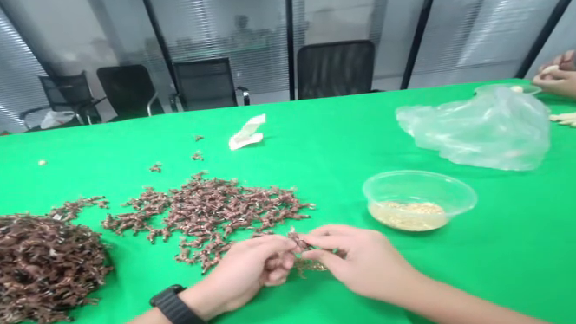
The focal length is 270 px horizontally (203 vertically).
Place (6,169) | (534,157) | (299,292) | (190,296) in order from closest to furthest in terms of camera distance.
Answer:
(190,296) → (299,292) → (534,157) → (6,169)

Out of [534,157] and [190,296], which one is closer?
[190,296]

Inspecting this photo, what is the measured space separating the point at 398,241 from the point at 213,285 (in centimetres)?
26.9

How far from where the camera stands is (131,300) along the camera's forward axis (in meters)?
0.278

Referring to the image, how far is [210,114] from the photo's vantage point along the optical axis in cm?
104.1

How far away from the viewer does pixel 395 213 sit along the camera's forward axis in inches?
16.47

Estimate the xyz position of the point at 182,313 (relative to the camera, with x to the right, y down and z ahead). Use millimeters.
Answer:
(-100, 192, 215)

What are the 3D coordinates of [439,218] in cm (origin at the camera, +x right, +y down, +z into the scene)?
(21.9, 11.3, 41.7)

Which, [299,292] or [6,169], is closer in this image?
[299,292]

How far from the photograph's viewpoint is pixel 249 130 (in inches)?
31.02

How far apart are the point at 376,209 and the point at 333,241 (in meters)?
0.159

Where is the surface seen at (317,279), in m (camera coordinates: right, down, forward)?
(0.039, 0.194, 0.315)

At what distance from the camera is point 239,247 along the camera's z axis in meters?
0.290

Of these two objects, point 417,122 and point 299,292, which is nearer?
point 299,292

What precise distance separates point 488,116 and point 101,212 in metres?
0.727

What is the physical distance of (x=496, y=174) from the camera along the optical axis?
55.4 centimetres

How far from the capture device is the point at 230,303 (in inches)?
9.59

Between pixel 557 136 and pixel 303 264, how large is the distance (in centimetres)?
71.4

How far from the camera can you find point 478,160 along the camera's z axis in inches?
23.41

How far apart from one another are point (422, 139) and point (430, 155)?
62 mm

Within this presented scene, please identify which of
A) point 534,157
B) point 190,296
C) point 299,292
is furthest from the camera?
point 534,157

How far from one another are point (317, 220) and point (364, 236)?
15.7 cm

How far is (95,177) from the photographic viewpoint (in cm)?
62.8
